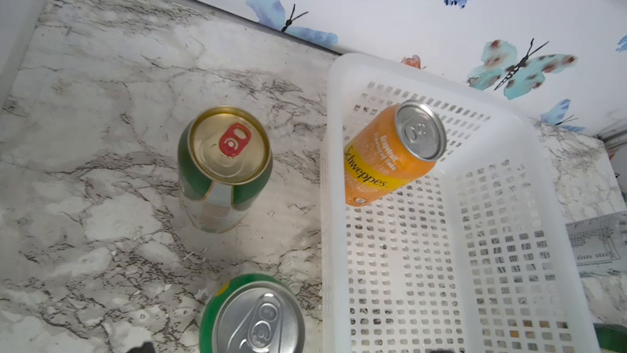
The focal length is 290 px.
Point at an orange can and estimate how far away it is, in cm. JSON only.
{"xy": [397, 147], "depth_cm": 23.5}
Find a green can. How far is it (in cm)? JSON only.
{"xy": [252, 332], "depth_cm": 16.0}
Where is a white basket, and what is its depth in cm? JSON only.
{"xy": [449, 263], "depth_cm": 36.3}
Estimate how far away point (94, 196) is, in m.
0.256
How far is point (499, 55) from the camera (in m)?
0.428
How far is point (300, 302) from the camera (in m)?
0.290
